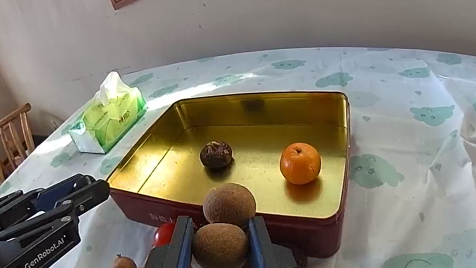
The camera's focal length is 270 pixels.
(1) To wedge a folded napkin into the gap between the brown round fruit at <219, 246> and the small brown fruit at <124, 266>, which side of the brown round fruit at <219, 246> should it go against, from the camera's view: right or left?
Solution: Left
(2) If a bug swapped left and right in a detector, which object would it wrongly call the left one, the brown round fruit at <219, 246> or the small brown fruit at <124, 266>?
Solution: The brown round fruit
(3) If the camera moved only as far as the dark wrinkled fruit at <216, 153> is away, would it still fall short of the brown round fruit at <219, 246>?
Solution: No
(4) With two side-by-side cameras at this spot, which would have the smaller pixel offset between views: the brown round fruit at <219, 246> or the dark wrinkled fruit at <216, 153>?
Solution: The dark wrinkled fruit
